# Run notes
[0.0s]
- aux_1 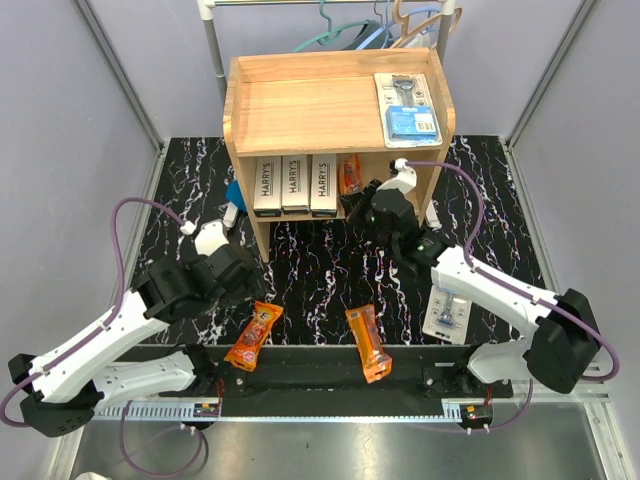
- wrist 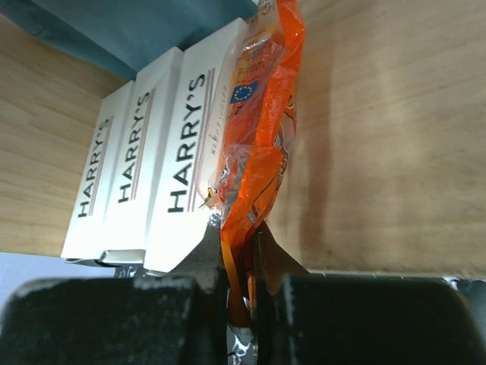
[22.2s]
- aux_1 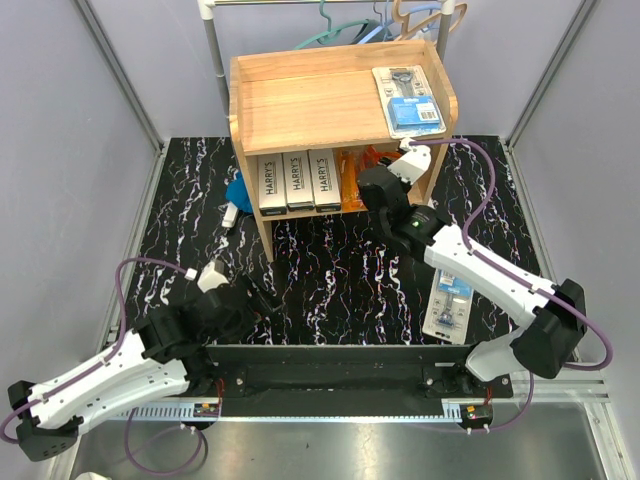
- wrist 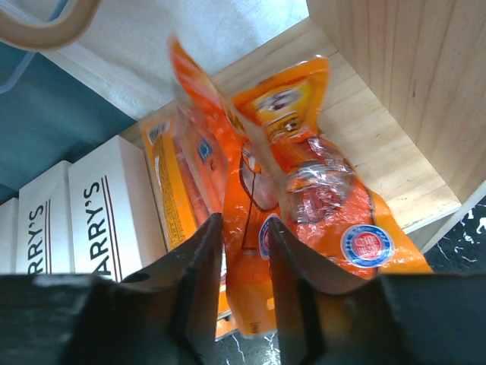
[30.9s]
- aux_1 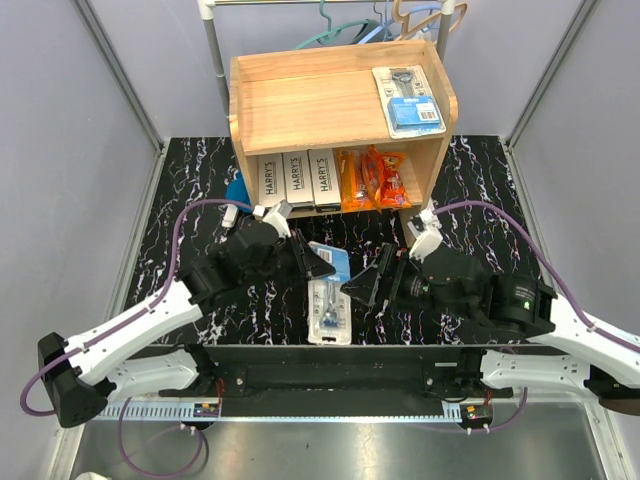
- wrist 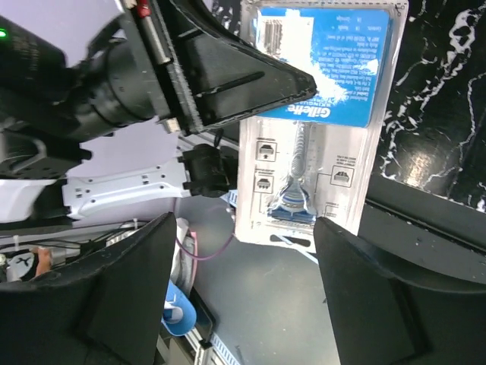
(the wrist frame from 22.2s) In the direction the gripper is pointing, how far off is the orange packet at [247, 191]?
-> 1.1 centimetres
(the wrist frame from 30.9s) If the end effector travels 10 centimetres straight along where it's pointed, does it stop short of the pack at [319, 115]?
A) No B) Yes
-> A)
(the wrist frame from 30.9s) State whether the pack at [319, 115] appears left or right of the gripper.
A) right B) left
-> A)
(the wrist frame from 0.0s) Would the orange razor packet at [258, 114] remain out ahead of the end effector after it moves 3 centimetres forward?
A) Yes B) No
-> B)
